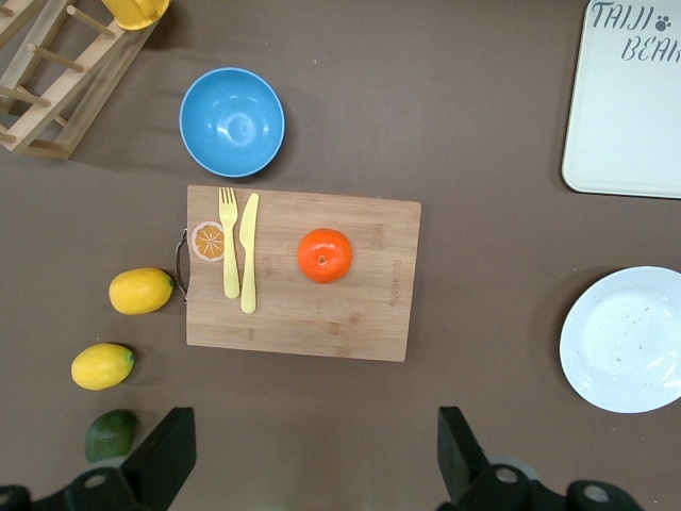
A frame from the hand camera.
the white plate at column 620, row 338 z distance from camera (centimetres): 61.7
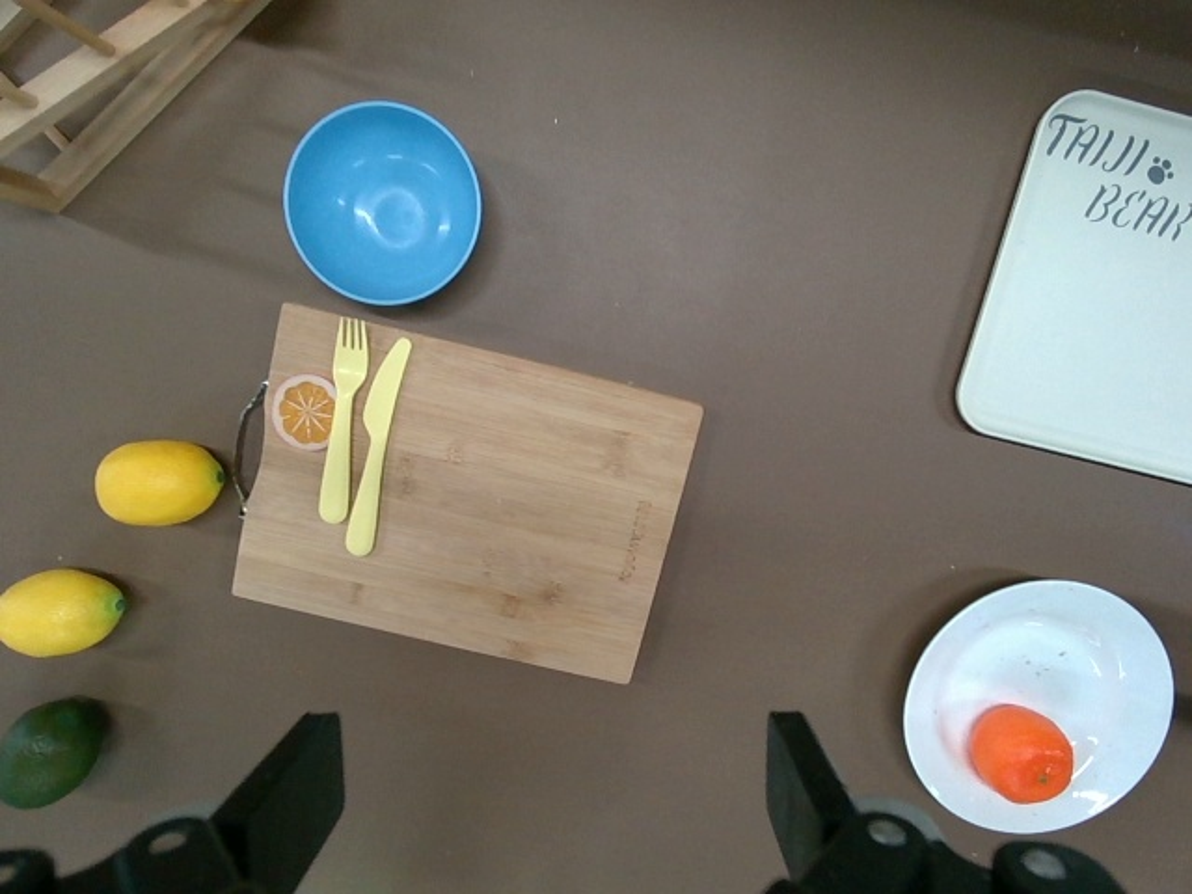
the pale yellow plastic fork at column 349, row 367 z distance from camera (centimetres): 54.2
